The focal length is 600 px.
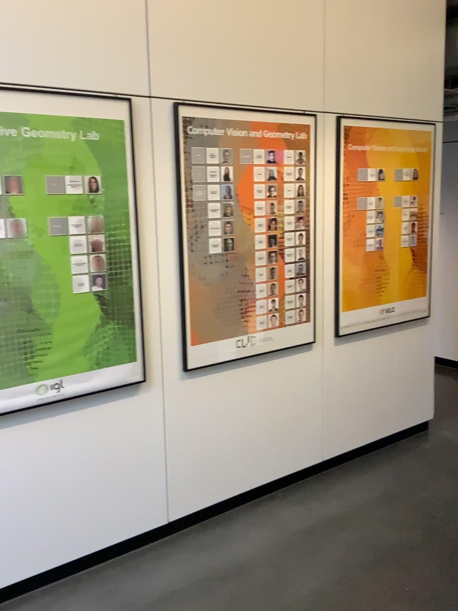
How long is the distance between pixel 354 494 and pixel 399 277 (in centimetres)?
142

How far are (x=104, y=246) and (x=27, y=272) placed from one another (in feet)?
1.16

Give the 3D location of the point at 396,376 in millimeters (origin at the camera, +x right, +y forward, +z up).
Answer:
(1140, 4101, -480)

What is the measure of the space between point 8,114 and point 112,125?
45 centimetres

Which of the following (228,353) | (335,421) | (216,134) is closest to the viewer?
(216,134)

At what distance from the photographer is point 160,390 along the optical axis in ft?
9.66

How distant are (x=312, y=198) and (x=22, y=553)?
7.56 feet

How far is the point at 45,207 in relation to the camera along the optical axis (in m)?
2.44

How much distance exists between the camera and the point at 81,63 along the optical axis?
8.12 feet

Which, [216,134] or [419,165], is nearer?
[216,134]

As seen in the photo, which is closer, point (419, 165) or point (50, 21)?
point (50, 21)

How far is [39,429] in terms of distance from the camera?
2.58 meters

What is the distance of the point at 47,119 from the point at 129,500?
5.87 feet

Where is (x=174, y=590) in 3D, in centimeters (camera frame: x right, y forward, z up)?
(-24, 263, -124)

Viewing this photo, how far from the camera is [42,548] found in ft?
8.75

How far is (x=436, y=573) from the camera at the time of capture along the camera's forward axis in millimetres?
2721

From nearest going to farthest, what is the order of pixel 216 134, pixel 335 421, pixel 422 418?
pixel 216 134, pixel 335 421, pixel 422 418

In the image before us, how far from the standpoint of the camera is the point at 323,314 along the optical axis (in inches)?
141

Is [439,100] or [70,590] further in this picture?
[439,100]

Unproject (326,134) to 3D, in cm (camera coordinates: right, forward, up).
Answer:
(56, 341, 98)

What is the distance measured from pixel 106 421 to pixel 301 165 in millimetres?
1712

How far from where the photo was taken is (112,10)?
253 cm

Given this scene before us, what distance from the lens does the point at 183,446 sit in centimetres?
308
